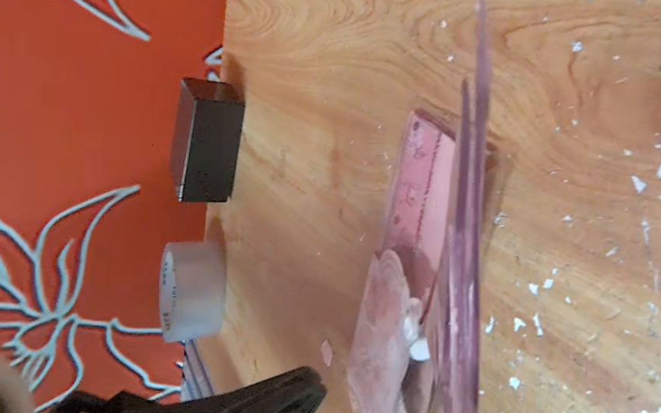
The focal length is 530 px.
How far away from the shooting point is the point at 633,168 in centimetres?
15.8

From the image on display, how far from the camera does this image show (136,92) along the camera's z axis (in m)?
0.662

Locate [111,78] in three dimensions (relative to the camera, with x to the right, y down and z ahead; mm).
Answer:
(-226, -133, 650)

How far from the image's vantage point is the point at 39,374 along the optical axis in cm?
71.6

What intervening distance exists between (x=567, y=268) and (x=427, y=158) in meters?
0.101

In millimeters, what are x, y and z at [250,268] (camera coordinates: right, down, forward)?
(-65, 51, 525)

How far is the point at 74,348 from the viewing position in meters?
0.721

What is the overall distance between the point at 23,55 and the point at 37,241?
184 millimetres

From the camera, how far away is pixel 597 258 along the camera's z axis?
17.2 centimetres

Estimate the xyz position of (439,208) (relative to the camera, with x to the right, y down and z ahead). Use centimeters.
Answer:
(5.5, 0.1, 25.8)

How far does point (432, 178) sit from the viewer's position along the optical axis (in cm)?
26.3

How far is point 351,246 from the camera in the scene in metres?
0.345

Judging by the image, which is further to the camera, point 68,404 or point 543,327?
point 68,404

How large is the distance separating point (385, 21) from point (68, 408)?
229 mm

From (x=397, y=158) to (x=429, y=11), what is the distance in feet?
0.251

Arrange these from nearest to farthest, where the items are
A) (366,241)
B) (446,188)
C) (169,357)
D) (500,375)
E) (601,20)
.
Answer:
(601,20) → (500,375) → (446,188) → (366,241) → (169,357)

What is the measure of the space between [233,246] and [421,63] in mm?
349

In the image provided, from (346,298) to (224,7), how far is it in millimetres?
437

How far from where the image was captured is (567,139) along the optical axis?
0.183m

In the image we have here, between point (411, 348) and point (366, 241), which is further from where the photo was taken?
point (366, 241)

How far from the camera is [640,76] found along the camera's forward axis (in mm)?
154

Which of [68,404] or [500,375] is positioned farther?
[68,404]

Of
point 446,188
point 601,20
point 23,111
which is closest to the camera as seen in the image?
point 601,20
